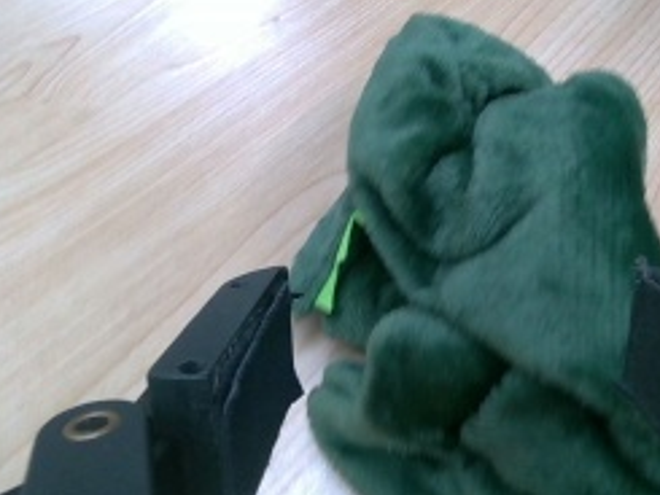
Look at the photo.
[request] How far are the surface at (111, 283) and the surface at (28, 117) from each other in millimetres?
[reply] 99
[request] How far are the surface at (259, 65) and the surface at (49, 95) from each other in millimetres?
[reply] 95
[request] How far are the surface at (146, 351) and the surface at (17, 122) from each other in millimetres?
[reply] 131
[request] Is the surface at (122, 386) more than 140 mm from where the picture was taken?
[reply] Yes
